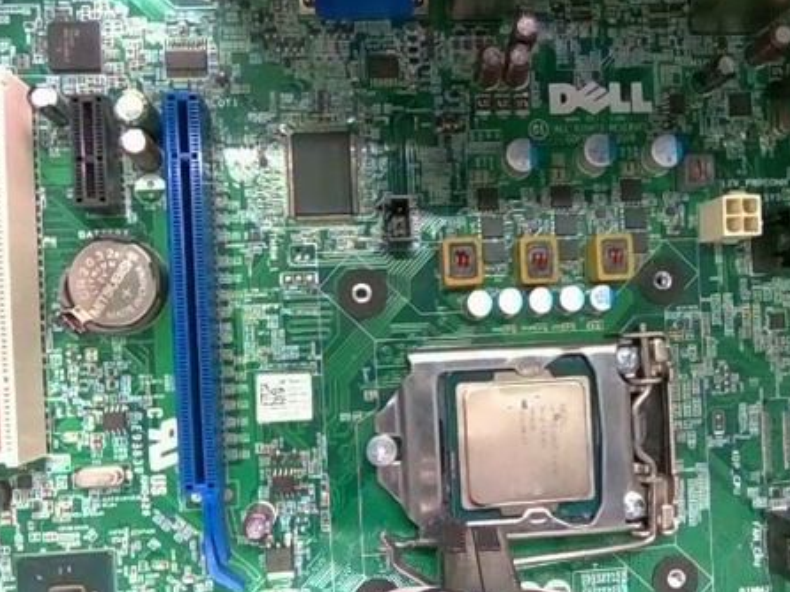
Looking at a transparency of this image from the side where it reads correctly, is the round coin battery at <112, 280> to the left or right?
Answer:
Left
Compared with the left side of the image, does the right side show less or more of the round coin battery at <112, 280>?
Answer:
Less
